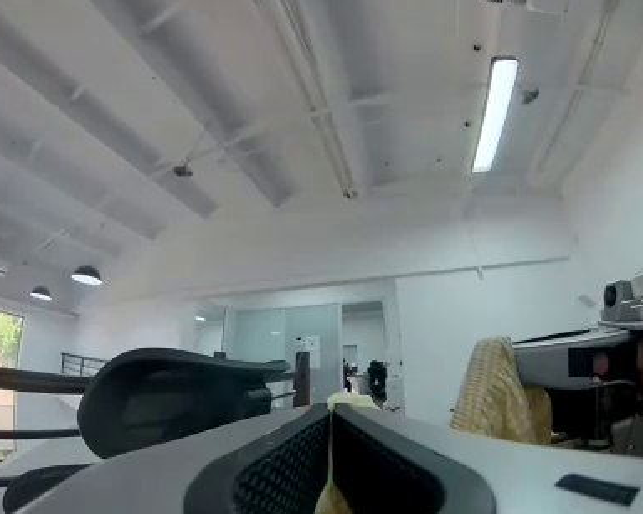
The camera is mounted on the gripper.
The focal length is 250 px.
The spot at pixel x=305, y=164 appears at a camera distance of 11.3 ft.
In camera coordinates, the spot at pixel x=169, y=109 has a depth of 8.4 ft.
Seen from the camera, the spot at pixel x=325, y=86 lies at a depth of 7.1 ft.
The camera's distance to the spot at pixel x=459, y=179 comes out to 10.8 ft.
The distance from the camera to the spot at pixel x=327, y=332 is 17.0 ft.
